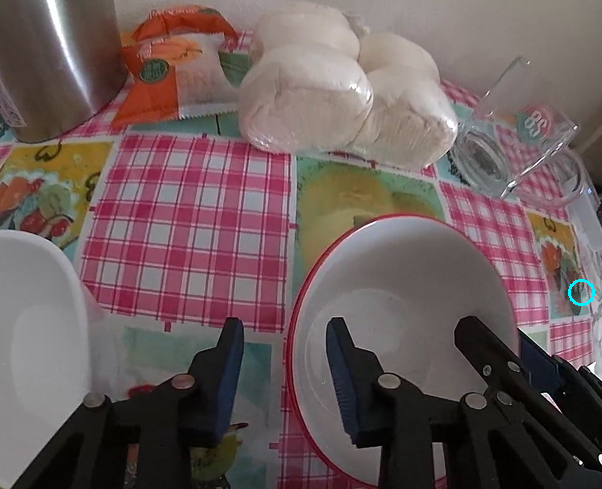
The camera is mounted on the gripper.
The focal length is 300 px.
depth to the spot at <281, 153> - 19.2 centimetres.
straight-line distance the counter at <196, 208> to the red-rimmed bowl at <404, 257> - 11.9 centimetres.
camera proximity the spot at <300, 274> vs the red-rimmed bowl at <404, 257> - The red-rimmed bowl at <404, 257>.
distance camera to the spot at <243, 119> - 16.4 centimetres.
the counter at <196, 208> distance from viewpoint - 16.7 centimetres.
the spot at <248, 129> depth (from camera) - 16.9 centimetres.
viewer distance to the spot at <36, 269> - 9.1 centimetres.
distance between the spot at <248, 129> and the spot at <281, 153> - 3.1 centimetres.
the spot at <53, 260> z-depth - 8.2 centimetres.
